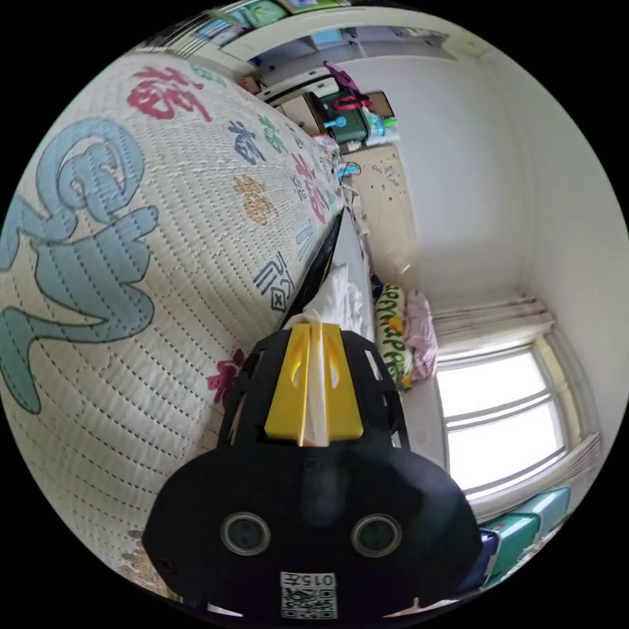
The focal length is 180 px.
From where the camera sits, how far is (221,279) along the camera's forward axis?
172mm

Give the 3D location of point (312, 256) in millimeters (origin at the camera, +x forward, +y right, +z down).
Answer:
(424, -13, -155)

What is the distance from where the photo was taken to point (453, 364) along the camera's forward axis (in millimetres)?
2184

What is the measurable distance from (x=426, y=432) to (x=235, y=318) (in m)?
2.183

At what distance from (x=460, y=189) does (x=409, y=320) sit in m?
1.945

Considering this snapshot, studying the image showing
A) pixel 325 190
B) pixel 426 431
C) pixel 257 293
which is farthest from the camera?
pixel 426 431

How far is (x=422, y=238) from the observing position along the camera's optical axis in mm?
2185

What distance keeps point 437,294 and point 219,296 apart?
3.268 meters

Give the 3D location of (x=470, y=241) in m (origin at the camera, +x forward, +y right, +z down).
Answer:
(1.980, 2.226, -1.166)

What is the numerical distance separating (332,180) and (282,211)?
116.1 centimetres

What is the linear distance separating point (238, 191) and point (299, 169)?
0.398 m

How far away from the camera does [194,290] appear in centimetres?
14.2

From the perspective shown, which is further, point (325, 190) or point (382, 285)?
point (382, 285)

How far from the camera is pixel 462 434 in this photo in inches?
59.63

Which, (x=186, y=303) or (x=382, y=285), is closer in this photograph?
(x=186, y=303)

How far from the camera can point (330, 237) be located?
58.6 cm

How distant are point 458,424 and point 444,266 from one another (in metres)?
2.203

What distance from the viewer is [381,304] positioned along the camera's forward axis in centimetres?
214.0

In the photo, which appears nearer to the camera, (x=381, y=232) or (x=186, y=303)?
(x=186, y=303)

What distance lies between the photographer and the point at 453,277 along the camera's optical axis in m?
2.408

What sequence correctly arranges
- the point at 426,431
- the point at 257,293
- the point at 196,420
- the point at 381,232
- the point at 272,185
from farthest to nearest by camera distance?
1. the point at 381,232
2. the point at 426,431
3. the point at 272,185
4. the point at 257,293
5. the point at 196,420

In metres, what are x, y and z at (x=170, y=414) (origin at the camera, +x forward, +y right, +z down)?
(0.101, -0.111, 0.070)

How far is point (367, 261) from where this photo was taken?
2.013 m
